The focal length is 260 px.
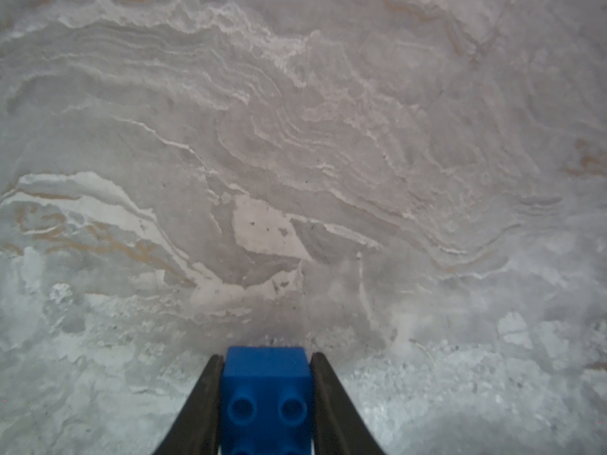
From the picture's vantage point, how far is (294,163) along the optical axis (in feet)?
0.344

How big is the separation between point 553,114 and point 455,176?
46mm

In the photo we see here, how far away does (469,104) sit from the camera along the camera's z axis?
11.4 centimetres

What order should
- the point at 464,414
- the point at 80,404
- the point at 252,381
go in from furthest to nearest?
the point at 464,414, the point at 80,404, the point at 252,381

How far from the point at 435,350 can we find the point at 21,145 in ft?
0.621

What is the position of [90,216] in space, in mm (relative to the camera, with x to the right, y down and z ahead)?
(-88, -4, 94)

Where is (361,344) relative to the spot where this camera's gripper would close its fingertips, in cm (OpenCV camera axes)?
(3.6, -0.4, 1.6)

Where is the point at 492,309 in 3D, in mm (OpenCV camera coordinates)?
(77, 32, 118)

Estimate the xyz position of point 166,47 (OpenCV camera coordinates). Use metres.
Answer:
(-0.056, -0.069, 0.096)

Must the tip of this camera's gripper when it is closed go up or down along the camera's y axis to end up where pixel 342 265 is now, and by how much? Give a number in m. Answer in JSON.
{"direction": "up", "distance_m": 0.035}

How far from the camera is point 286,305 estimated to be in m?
0.106

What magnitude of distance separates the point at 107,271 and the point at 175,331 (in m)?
0.037

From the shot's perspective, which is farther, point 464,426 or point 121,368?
point 464,426

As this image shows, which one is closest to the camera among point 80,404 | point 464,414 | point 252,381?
point 252,381

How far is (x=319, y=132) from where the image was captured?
10.6cm

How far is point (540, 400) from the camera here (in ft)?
0.400

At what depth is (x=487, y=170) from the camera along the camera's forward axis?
0.380ft

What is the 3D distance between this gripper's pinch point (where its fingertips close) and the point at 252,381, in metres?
0.023

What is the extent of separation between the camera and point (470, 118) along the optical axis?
114 millimetres

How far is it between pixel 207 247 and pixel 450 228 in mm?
101

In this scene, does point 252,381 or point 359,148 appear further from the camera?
point 359,148

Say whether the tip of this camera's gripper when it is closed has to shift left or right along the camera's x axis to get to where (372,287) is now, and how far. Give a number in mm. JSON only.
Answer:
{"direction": "right", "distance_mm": 40}

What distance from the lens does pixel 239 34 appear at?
10.0cm

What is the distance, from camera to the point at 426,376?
115 mm

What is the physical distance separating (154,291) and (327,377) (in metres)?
0.073

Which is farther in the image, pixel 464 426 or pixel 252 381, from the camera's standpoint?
pixel 464 426
